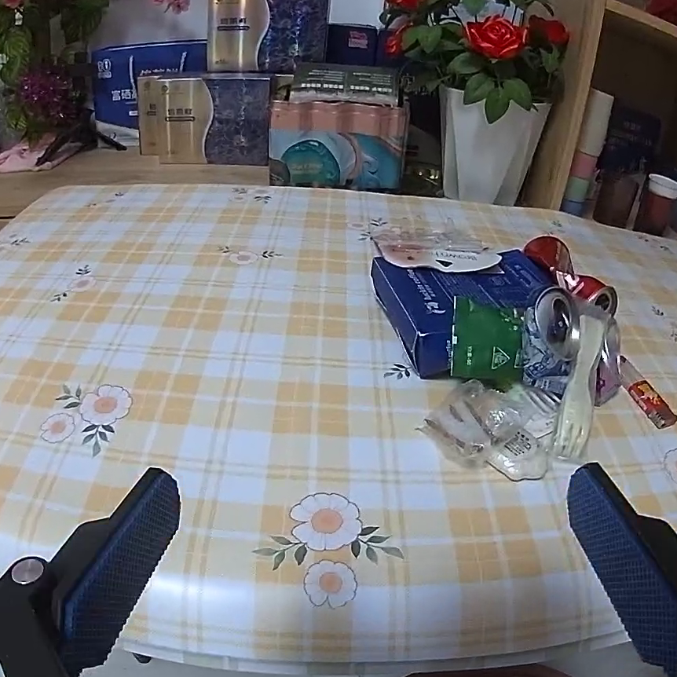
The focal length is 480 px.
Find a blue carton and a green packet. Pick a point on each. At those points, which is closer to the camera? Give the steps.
Blue carton: at (419, 299), depth: about 36.6 cm
Green packet: at (484, 334), depth: about 32.1 cm
Depths: 32.1 < 36.6
Closer to the camera: green packet
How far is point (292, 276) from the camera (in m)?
0.455
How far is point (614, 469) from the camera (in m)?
0.297
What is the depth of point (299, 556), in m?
0.229
